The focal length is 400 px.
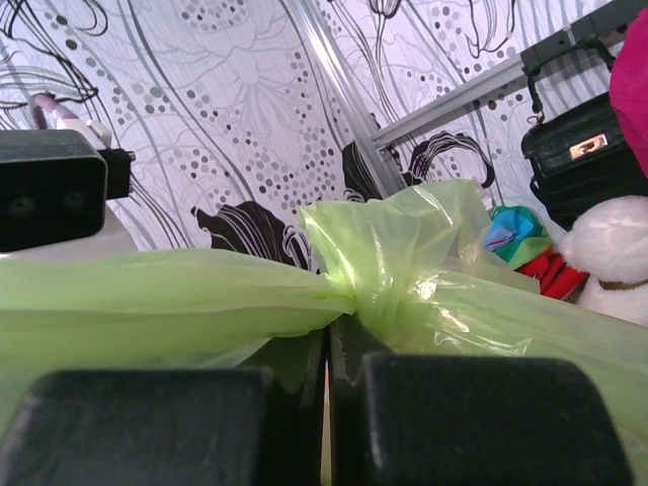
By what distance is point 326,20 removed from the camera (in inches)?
31.25

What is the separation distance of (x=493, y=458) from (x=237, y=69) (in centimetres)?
80.9

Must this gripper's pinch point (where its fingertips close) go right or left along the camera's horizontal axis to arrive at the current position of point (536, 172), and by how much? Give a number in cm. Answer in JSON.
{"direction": "right", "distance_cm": 30.2}

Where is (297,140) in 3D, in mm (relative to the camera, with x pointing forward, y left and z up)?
(793, 57, 218)

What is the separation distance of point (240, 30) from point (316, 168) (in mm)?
297

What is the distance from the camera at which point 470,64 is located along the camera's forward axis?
63.0cm

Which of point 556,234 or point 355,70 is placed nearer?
point 556,234

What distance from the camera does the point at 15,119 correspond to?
557 mm

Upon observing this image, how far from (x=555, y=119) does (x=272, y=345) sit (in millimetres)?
588

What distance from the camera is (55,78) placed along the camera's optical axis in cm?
58.5

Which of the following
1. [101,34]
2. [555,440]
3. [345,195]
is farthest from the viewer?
[345,195]

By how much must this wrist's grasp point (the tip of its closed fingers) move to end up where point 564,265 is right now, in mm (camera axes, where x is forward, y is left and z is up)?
(412, -344, -6)

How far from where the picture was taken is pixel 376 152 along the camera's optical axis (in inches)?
33.81

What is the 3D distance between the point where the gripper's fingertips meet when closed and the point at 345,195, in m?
0.71

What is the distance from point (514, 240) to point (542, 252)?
0.146 ft

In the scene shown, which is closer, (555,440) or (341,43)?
(555,440)

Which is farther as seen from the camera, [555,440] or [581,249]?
[581,249]

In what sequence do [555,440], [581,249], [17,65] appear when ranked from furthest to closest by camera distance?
1. [17,65]
2. [581,249]
3. [555,440]

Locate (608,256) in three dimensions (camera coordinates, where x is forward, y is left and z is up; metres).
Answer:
(0.469, -0.341, -0.010)

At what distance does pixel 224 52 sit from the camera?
0.72 m

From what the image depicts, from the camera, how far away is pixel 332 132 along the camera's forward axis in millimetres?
840

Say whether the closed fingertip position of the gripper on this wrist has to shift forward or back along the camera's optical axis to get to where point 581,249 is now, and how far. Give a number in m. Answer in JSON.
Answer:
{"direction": "forward", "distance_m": 0.350}

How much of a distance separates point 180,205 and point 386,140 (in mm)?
432

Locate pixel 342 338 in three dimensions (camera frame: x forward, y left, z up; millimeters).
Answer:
(94, -4, -22)

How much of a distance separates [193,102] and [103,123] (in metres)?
0.15

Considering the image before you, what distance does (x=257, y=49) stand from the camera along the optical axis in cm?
75.9

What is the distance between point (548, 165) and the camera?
1.767ft
